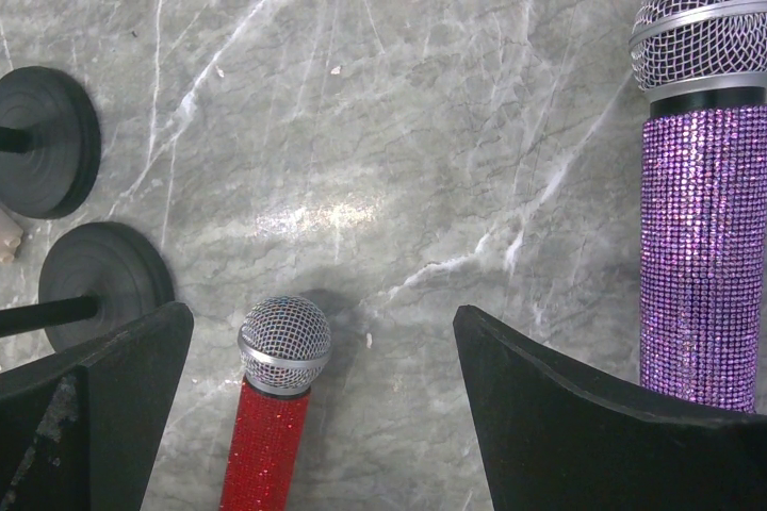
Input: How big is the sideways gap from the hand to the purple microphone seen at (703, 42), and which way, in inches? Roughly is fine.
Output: Right by 5 in
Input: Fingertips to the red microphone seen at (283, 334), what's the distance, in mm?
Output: 90 mm
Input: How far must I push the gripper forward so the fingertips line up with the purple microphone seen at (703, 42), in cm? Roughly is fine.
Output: 8 cm
